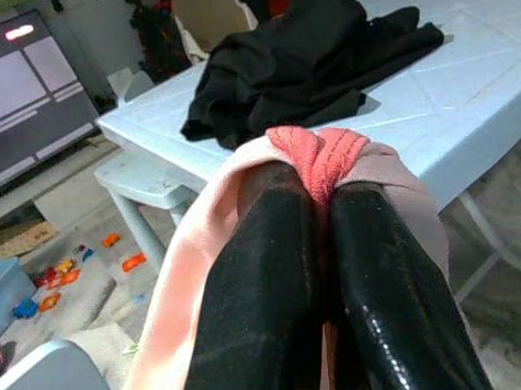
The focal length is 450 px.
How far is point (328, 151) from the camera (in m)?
0.089
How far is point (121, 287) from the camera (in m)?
1.439
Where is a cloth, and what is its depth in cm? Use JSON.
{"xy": [296, 70], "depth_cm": 47.5}
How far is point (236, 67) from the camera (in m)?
0.514
